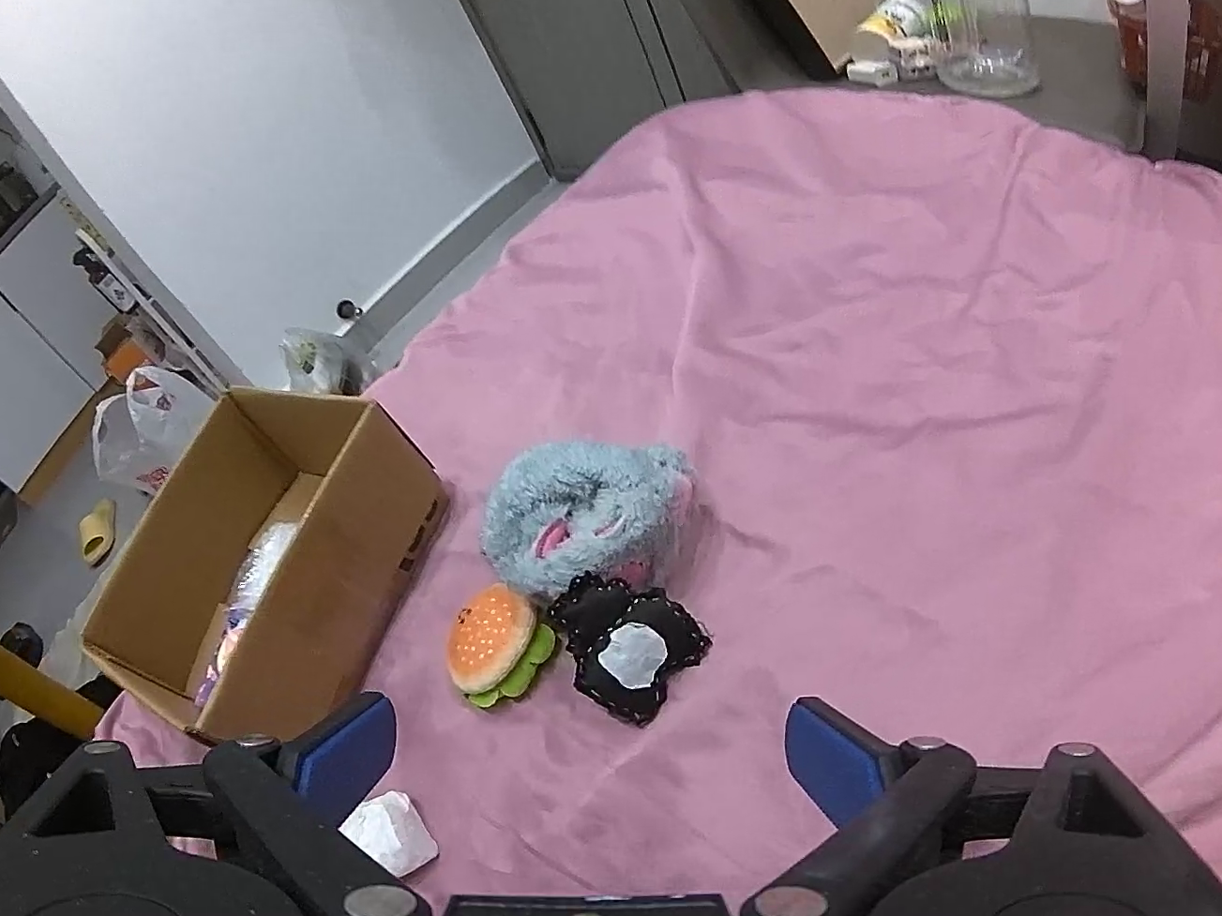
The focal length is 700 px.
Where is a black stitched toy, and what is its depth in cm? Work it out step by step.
Pixel: (626, 641)
Edges: (564, 593), (668, 680)
Span in pixels = sqrt((668 - 564)^2 + (680 - 593)^2) = 136 px
Actual span: about 5.9 cm
Distance = focal length * actual span / span in pixels = 700 * 5.9 / 136 = 30.4 cm
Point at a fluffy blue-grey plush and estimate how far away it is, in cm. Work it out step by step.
Pixel: (575, 505)
Edges: (483, 520), (684, 520)
Span in pixels = 684 - 483 = 201 px
Actual span: about 8.8 cm
Distance = focal length * actual span / span in pixels = 700 * 8.8 / 201 = 30.6 cm
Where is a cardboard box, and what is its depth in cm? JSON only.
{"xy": [330, 603], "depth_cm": 33.9}
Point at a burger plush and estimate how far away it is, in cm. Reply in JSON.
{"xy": [497, 641], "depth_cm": 31.9}
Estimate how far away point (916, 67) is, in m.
0.566
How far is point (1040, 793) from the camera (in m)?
0.071
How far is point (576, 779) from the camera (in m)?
0.295
